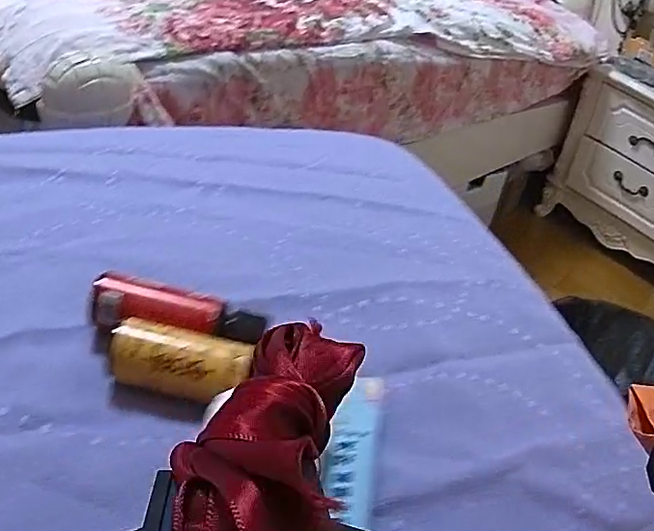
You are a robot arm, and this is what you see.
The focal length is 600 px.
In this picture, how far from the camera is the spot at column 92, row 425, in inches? 7.5 in
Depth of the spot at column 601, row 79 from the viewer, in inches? 63.7 in
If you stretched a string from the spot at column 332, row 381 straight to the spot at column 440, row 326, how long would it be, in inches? 6.1 in
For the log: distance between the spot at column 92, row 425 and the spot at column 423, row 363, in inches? 5.4 in
